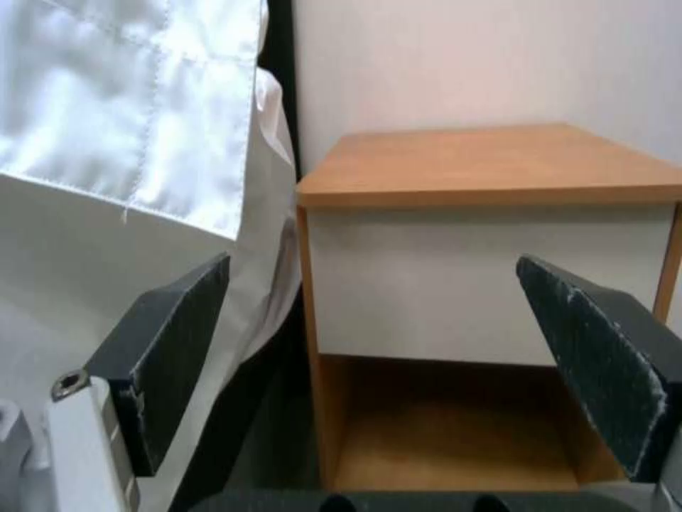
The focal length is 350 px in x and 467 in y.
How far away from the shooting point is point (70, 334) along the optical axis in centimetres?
14.5

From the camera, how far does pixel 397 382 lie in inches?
28.15

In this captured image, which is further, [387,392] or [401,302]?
[387,392]

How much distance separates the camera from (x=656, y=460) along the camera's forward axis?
0.240 ft

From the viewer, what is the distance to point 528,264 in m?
0.116

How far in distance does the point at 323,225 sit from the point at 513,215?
0.195 m

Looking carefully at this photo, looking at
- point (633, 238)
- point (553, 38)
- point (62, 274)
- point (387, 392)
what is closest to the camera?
point (62, 274)

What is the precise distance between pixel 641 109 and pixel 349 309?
569mm

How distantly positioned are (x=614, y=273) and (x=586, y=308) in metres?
0.328

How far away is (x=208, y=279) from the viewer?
0.105m

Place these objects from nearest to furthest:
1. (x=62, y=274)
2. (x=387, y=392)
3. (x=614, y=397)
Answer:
(x=614, y=397)
(x=62, y=274)
(x=387, y=392)

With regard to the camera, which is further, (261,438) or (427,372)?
(427,372)

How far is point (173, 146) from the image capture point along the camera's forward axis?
0.123 meters

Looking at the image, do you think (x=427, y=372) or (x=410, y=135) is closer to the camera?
(x=410, y=135)

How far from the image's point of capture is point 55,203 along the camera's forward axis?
132 mm

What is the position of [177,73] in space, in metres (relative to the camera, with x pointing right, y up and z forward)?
(-0.058, 0.049, 0.123)

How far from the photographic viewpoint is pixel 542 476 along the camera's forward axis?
21.07 inches

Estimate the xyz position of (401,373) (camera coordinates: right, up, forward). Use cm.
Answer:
(12.6, -18.4, 73.4)

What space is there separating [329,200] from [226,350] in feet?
0.545

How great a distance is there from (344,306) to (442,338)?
4.59 inches

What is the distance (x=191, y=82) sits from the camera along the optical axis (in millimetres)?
123

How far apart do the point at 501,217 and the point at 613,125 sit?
416 millimetres

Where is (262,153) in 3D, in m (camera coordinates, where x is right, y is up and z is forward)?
(-0.048, 0.047, 0.210)
